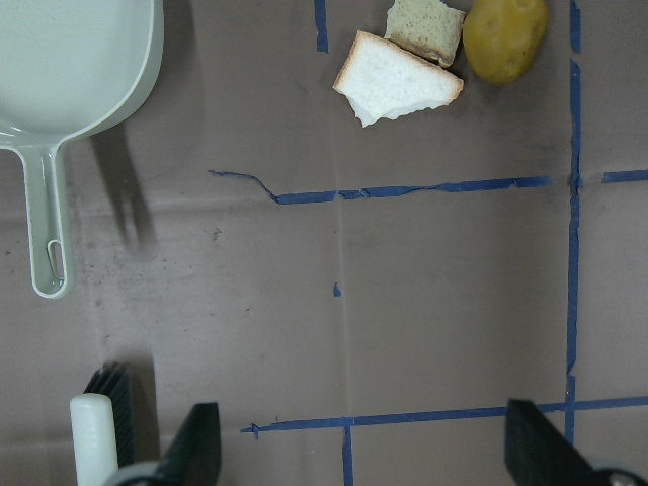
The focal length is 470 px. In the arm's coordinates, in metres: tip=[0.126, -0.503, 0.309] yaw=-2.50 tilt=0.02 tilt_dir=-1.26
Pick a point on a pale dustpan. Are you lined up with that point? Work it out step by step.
Pale dustpan: at (79, 70)
Going straight down, the gripper lands at: (336, 272)
Offset right in the picture ≈ -0.239 m
Offset up in the picture ≈ 0.198 m
Picture right, in the arm's axes = (cos(yaw), sin(yaw)) = (cos(-2.50), sin(-2.50)) = (-0.801, -0.598)
Picture up, in the arm's axes = (-sin(yaw), cos(yaw)) = (0.598, -0.801)
Move = offset right × picture right + offset up × picture up = -0.239 × (-0.801, -0.598) + 0.198 × (0.598, -0.801) = (0.310, -0.016) m
Goal = tip + move = (0.126, -0.503) + (0.310, -0.016) = (0.436, -0.519) m
Distance to move = √(0.310² + (-0.016)²) = 0.310 m
Lined up (within 0.02 m)? 0.310 ≥ 0.02, so no
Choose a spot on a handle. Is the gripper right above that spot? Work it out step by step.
Handle: at (48, 222)
Going straight down, the gripper lands at: (336, 272)
Offset right in the picture ≈ -0.241 m
Offset up in the picture ≈ 0.059 m
Picture right, in the arm's axes = (cos(yaw), sin(yaw)) = (cos(-2.50), sin(-2.50)) = (-0.801, -0.598)
Picture up, in the arm's axes = (-sin(yaw), cos(yaw)) = (0.598, -0.801)
Move = offset right × picture right + offset up × picture up = -0.241 × (-0.801, -0.598) + 0.059 × (0.598, -0.801) = (0.228, 0.097) m
Goal = tip + move = (0.126, -0.503) + (0.228, 0.097) = (0.354, -0.406) m
Distance to move = √(0.228² + 0.097²) = 0.248 m
Lined up (within 0.02 m)? 0.248 ≥ 0.02, so no
